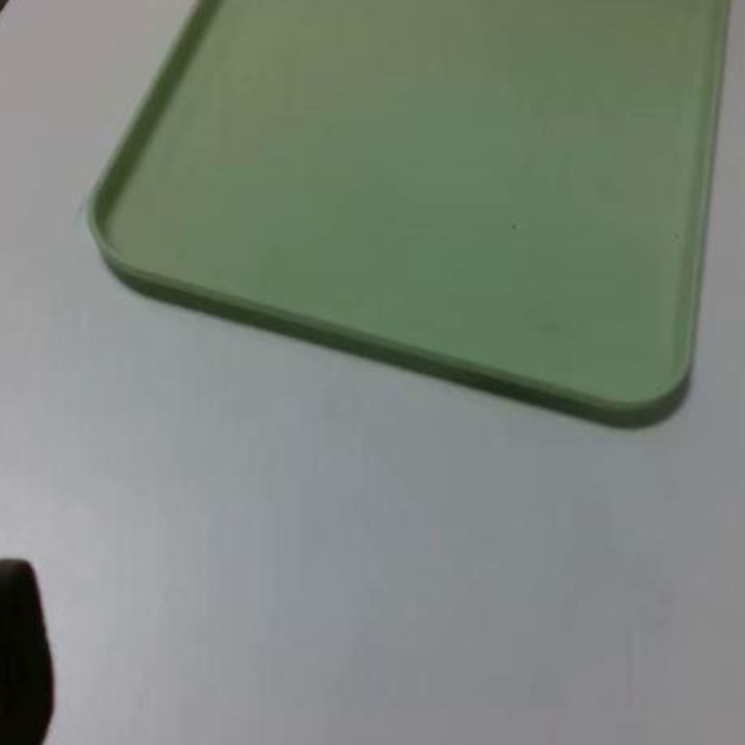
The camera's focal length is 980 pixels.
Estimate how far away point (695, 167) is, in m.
0.480
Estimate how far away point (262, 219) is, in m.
0.432
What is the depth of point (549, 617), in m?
0.360
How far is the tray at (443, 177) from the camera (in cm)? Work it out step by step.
Real span ≈ 26.9 cm
Edges: (120, 144), (706, 204)
Span in pixels = √((706 − 120)² + (204 − 144)²) = 589 px
Distance = focal length × real span / span in pixels = 980 × 26.9 / 589 = 44.8 cm
